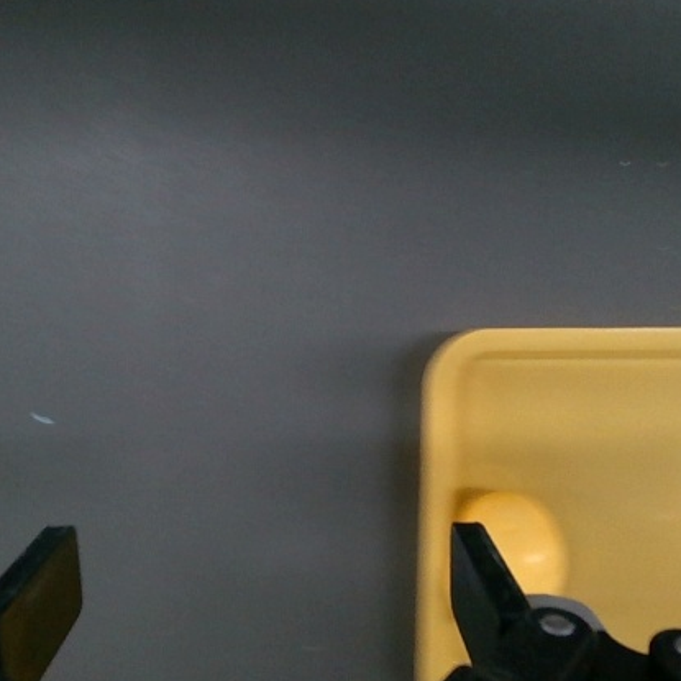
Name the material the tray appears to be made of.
Smooth plastic
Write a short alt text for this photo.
A robot gripper reaches over a grey surface and a container with a rounded object inside.
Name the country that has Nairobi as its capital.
Kenya
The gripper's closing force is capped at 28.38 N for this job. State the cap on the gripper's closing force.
28.38 N
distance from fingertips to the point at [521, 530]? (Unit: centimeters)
About 27 centimeters.
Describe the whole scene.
A yellow tray sits on a plain dark grey surface at the lower right, with a smooth, rounded yellow-orange object inside it near the left wall. Black gripper parts show at the bottom of the view, one over the tray and one at the left edge. The rest of the surface is mostly bare, apart from a few small pale marks.
